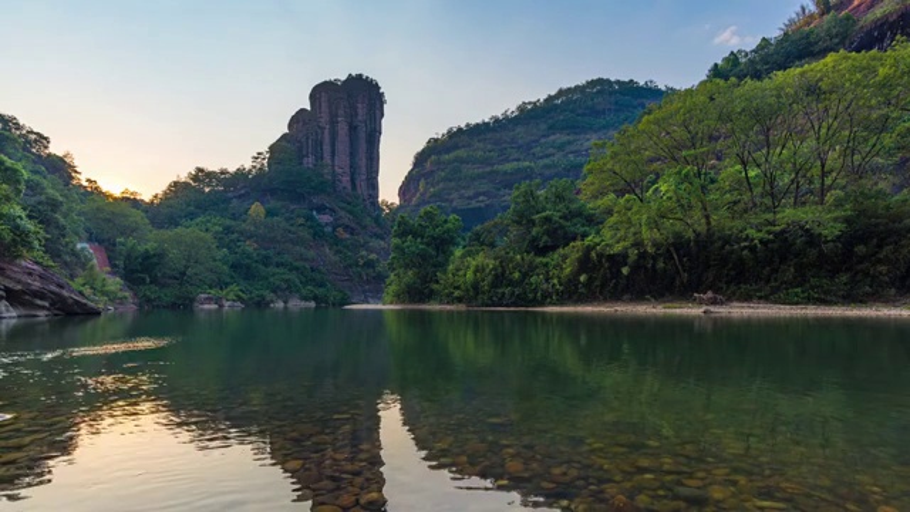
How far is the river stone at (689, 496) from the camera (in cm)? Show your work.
Opposite edges: (673, 491), (709, 498)
Physical size ≈ 31.7 cm
Size in pixels = √((709 - 673)² + (498 - 491)²) = 37 px
Focal length ≈ 520 px
Depth = focal length · physical size / size in pixels = 520 · 31.7 / 37 = 445.5 cm
